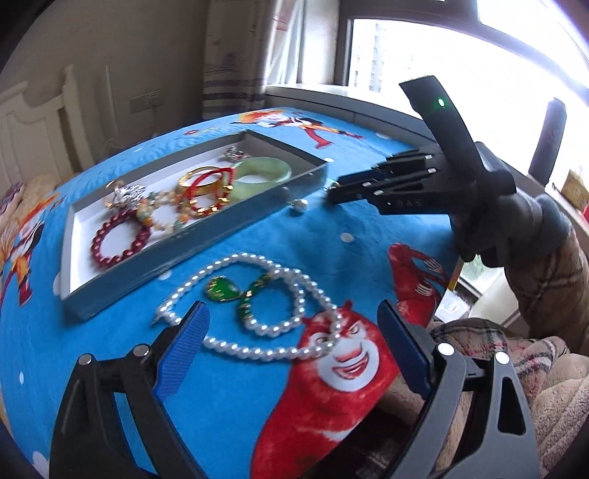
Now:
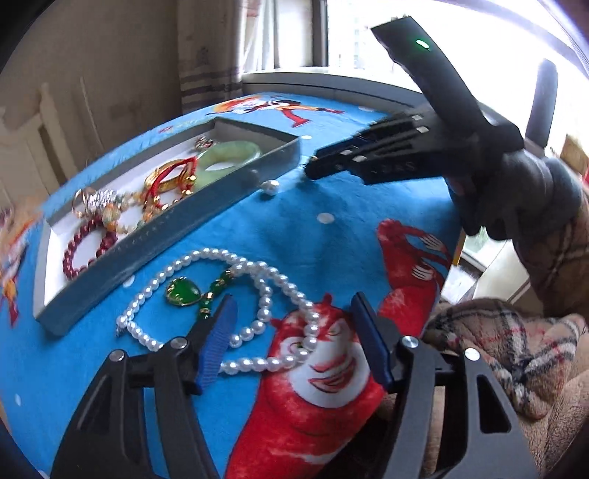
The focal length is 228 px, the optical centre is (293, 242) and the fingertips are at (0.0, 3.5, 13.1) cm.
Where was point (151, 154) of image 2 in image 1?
[183, 156]
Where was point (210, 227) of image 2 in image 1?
[246, 234]
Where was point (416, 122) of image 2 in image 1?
[427, 161]
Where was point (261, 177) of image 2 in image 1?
[291, 194]
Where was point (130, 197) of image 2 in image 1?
[163, 195]
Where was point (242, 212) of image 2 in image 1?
[274, 224]
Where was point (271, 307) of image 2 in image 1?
[304, 307]
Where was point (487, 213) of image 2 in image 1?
[482, 244]
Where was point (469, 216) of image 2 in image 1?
[465, 244]
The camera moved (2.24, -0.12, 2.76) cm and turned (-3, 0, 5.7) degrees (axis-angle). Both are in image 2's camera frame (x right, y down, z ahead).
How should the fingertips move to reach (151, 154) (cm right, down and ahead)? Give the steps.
Match in image 1: (183, 156)
Lens distortion: too large to triangulate
Estimated depth ~ 24.4 cm
Right of the camera ~ -18.9 cm
Down from the camera ~ -11.8 cm
Offset = (right, down, depth) - fingertips = (-18.9, -11.8, 24.4) - (0.0, 3.5, 13.1) = (-18.9, -15.3, 11.3) cm
Is that point where the fingertips would close? no
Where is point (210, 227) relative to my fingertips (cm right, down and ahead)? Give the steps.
Match in image 1: (246, 234)
Lens distortion: too large to triangulate
Estimated depth ~ 17.2 cm
Right of the camera ~ -6.6 cm
Down from the camera ~ -1.2 cm
Offset = (right, down, depth) - fingertips = (-6.6, -1.2, 17.2) - (0.0, 3.5, 13.1) = (-6.6, -4.7, 4.1) cm
Is that point where the fingertips would close? no
